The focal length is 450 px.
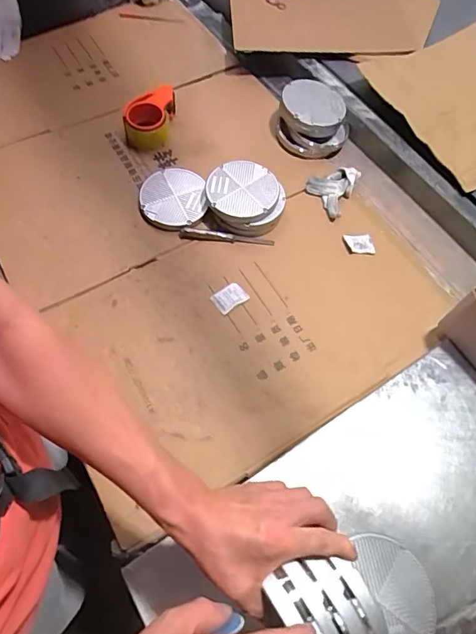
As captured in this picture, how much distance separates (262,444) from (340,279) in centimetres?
32.0

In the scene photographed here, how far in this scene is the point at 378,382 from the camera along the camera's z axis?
73.0cm

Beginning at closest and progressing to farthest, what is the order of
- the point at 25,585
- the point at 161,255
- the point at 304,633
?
the point at 304,633, the point at 25,585, the point at 161,255

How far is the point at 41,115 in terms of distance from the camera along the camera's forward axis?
93.0cm

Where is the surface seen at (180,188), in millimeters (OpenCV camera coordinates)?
(-110, -246, 839)

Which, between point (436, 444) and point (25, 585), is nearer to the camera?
point (25, 585)

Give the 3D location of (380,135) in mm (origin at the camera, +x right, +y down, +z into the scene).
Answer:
(298, -378, 915)

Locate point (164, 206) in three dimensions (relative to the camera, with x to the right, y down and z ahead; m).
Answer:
(-0.137, -0.205, 0.819)

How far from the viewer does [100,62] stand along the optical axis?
38.42 inches

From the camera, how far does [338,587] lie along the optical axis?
41.6 centimetres

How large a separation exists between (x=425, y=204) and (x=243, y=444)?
1.939ft

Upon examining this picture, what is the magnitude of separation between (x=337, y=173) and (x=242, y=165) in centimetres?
20.7

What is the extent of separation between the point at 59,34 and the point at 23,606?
3.613 ft

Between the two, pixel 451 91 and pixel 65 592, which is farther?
pixel 451 91

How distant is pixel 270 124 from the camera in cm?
94.7

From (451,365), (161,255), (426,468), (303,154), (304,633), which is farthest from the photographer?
(303,154)

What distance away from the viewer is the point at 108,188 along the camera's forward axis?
833 mm

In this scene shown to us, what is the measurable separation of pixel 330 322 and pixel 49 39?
91.3cm

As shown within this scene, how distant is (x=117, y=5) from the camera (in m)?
1.054

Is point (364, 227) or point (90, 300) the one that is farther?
point (364, 227)

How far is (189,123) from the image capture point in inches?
35.91

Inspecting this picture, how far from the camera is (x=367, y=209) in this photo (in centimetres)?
89.0

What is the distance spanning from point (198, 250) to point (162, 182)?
0.516 feet
